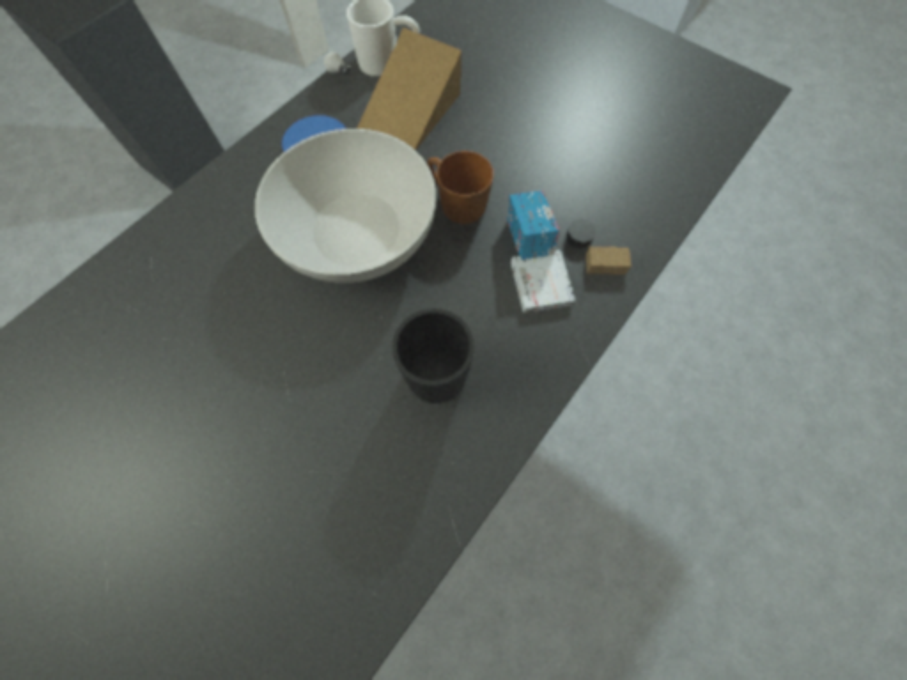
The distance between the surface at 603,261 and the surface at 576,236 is 52 millimeters.
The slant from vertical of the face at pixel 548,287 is 90°.
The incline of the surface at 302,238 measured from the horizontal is 33°.
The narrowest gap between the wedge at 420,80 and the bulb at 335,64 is 75 millimeters.
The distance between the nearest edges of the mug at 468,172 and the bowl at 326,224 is 8 millimeters.
